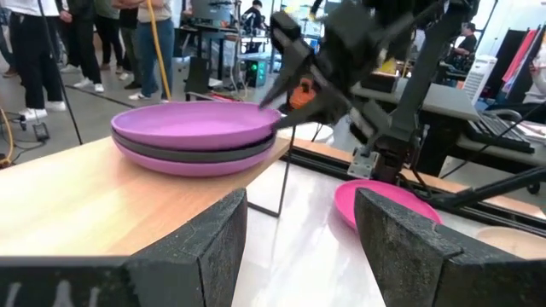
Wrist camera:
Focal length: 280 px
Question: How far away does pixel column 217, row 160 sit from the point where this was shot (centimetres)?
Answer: The camera is 27.2 cm from pixel column 217, row 160.

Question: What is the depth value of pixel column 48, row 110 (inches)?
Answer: It's about 110.1 in away.

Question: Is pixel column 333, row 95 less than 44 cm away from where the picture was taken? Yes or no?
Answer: Yes.

